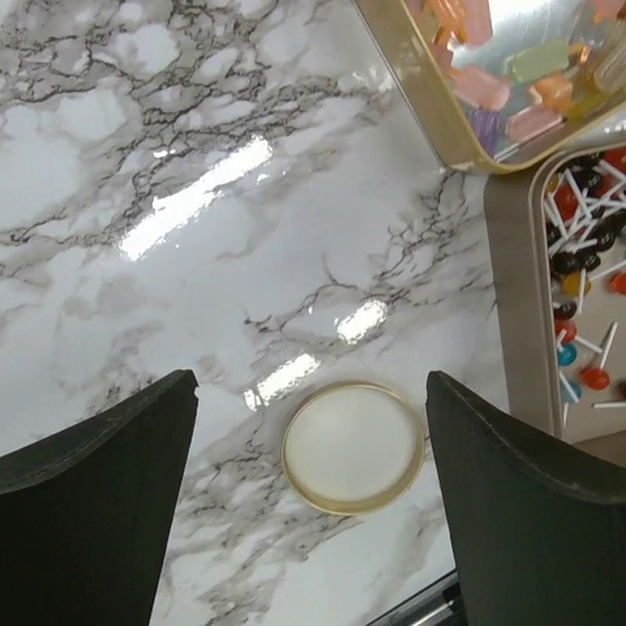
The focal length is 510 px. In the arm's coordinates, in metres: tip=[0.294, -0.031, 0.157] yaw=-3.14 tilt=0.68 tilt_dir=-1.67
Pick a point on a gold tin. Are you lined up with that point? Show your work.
Gold tin: at (357, 507)
Where the gripper would land if lowered vertically: (296, 303)
Gap right in the image ~ 0.037 m
Gap up in the image ~ -0.131 m
Image right, in the arm's axes = (cos(yaw), sin(yaw)) = (cos(-3.14), sin(-3.14)) = (-1.000, -0.002)
Image up, in the arm's axes = (-sin(yaw), cos(yaw)) = (0.002, -1.000)
Move = gap right * image right + gap up * image up = 0.037 * (-1.000, -0.002) + (-0.131) * (0.002, -1.000) = (-0.037, 0.131) m
Target = tip + move = (0.294, -0.031) + (-0.037, 0.131) = (0.257, 0.100) m
Length of the move = sqrt((-0.037)**2 + 0.131**2) = 0.136 m
Lined up (within 0.02 m)? 0.136 >= 0.02, so no
